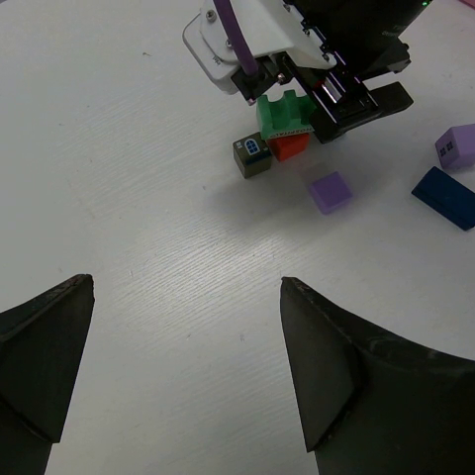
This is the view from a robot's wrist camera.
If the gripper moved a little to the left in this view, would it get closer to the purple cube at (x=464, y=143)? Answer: No.
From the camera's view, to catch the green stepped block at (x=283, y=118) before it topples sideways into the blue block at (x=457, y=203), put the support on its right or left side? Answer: Right.
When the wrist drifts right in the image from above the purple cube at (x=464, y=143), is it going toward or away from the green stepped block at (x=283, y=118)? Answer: Away from.
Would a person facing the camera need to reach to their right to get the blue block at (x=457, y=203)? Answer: No.
